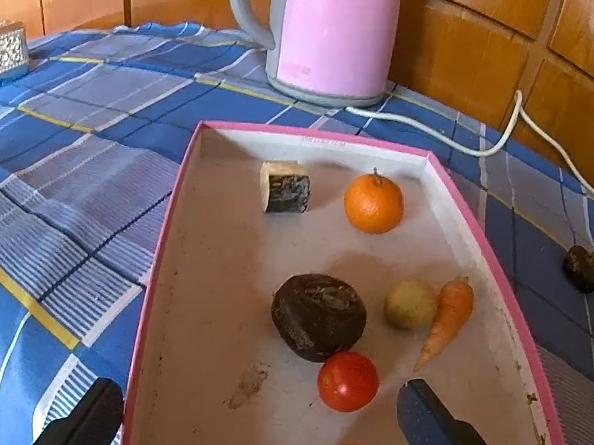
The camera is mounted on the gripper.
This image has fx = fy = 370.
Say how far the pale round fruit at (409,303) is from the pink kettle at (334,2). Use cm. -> approximately 30.4 centimeters
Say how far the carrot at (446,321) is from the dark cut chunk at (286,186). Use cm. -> approximately 11.8 centimeters
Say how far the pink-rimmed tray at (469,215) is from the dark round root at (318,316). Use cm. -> approximately 14.2 centimeters
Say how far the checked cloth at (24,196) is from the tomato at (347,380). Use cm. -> approximately 25.1 centimeters
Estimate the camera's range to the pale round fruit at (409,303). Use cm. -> approximately 17.0 centimeters
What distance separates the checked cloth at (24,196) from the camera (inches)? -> approximately 9.0 inches
